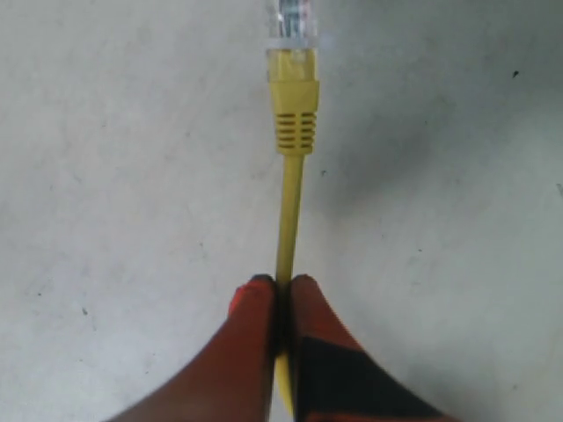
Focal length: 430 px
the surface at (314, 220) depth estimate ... 15.9 cm.
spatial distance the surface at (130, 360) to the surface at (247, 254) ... 5.9 cm.
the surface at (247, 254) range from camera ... 15.9 cm.
